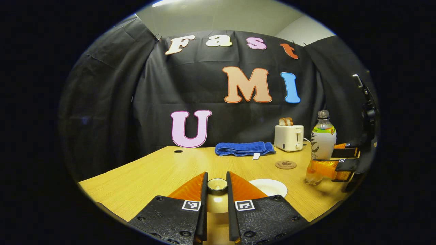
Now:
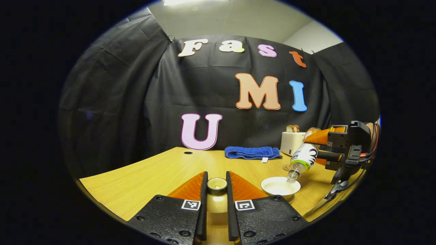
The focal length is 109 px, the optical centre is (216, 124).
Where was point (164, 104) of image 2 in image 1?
[152, 103]
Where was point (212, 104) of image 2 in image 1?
[200, 101]
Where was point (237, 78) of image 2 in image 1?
[225, 71]
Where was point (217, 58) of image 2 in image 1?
[204, 53]
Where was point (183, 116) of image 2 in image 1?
[172, 114]
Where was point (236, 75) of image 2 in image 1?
[224, 69]
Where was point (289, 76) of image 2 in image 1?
[280, 67]
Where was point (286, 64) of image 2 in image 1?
[276, 56]
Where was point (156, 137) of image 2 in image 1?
[147, 137]
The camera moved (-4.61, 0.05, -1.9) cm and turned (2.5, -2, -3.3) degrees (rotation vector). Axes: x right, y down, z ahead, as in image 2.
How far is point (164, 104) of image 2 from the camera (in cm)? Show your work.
Same point in image 1: (152, 103)
Lens distortion: too large to triangulate
Estimated depth ≈ 74.0 cm
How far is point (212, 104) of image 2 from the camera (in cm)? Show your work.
Same point in image 1: (200, 101)
Lens distortion: too large to triangulate
Estimated depth ≈ 78.9 cm
